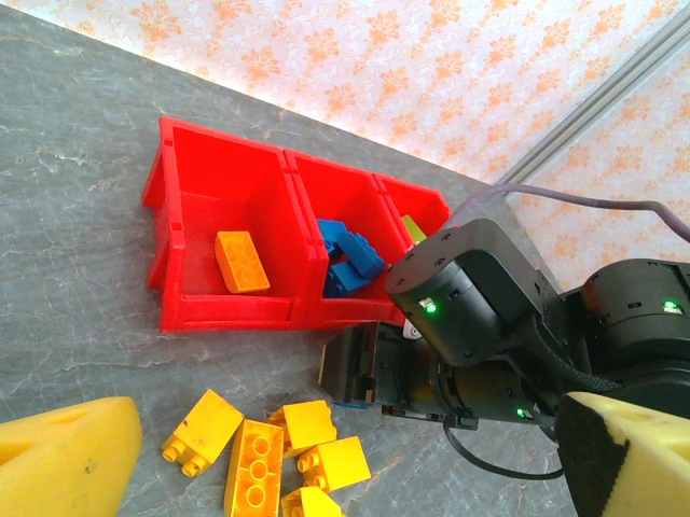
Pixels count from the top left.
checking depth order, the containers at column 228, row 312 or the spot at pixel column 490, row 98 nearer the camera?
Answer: The containers at column 228, row 312
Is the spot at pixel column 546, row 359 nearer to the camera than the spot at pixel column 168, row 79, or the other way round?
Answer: The spot at pixel column 546, row 359
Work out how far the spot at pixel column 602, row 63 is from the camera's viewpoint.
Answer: 78.1 cm
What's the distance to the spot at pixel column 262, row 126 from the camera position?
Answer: 58.4 cm
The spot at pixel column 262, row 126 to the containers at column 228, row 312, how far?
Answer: 34.1 cm
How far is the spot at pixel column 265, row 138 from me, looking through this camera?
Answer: 57.2 cm
